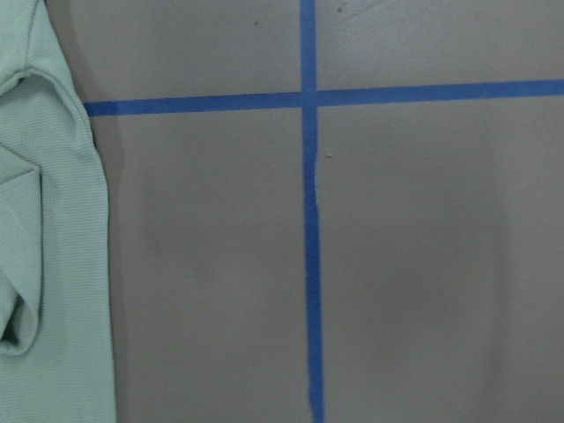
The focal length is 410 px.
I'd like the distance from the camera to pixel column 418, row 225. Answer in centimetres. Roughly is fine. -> 26 cm.
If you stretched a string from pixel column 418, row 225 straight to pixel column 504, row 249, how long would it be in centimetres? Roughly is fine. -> 5 cm.
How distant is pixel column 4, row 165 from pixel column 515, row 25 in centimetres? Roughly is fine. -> 35 cm.
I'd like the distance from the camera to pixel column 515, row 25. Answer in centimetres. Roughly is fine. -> 25 cm.
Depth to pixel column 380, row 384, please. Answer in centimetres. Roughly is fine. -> 25 cm.
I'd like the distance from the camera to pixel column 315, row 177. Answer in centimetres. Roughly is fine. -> 26 cm.
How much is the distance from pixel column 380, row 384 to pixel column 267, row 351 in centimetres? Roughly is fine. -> 7 cm.
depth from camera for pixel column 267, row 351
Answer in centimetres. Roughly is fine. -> 26 cm.
